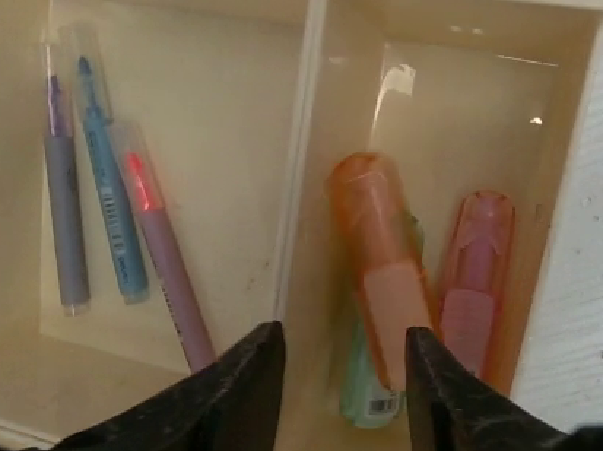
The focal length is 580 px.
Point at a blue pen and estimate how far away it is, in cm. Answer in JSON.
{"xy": [78, 35], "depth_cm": 24.0}
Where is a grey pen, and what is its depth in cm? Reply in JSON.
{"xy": [59, 133], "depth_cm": 24.7}
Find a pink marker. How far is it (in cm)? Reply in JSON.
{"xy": [481, 243], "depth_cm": 21.2}
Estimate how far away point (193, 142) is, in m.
0.24
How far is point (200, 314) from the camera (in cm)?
25.6
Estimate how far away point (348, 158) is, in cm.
19.5
